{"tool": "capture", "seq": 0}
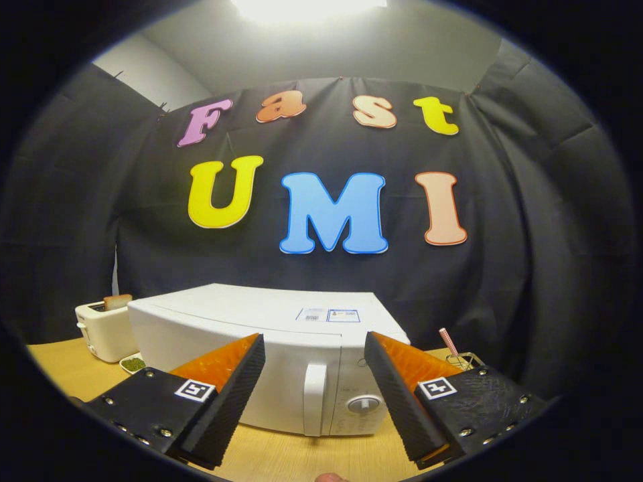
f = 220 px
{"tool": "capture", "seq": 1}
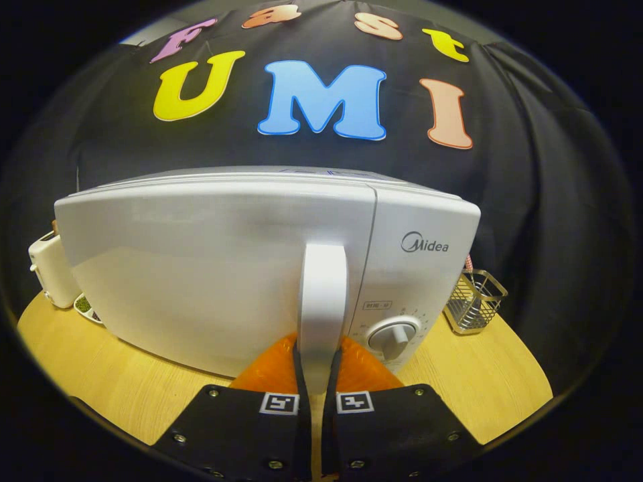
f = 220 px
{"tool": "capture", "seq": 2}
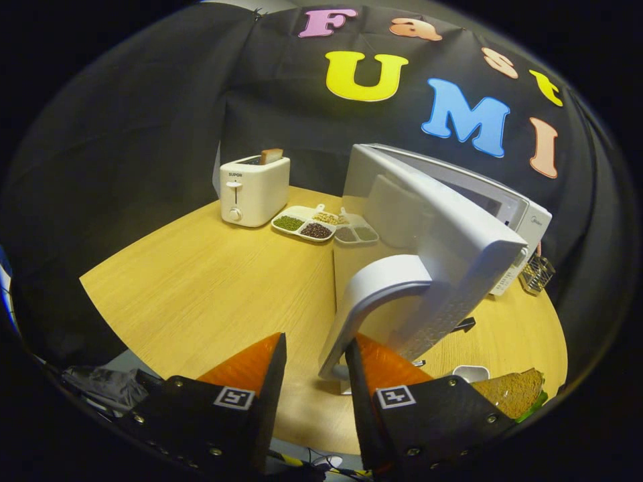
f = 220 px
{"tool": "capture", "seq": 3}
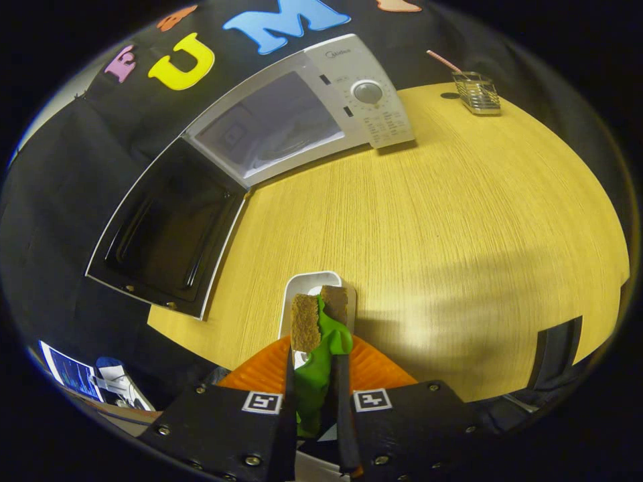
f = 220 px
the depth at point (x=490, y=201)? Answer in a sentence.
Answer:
I'd say 22.6 cm.
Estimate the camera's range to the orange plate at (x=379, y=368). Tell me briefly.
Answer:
Maybe 8.8 cm.
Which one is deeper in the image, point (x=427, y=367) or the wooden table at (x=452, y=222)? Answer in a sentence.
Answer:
The wooden table at (x=452, y=222) is further away.
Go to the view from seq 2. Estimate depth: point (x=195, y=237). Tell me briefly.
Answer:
Roughly 44.5 cm.
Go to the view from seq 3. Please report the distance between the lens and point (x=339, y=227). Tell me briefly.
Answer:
Maybe 33.3 cm.
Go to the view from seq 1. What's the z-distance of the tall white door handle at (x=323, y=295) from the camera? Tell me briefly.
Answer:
Around 9.6 cm.
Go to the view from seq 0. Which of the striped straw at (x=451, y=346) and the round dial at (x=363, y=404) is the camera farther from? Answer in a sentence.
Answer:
The farther one is the striped straw.
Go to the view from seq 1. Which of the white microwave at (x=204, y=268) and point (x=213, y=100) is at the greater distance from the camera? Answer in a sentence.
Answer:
Point (x=213, y=100) lies farther out.
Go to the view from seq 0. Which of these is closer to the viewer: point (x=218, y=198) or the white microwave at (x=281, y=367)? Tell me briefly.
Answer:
the white microwave at (x=281, y=367)
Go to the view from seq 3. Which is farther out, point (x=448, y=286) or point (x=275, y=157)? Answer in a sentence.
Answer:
It would be point (x=275, y=157).
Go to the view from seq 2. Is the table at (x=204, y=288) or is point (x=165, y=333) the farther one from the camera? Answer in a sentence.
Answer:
I'd go with the table at (x=204, y=288).
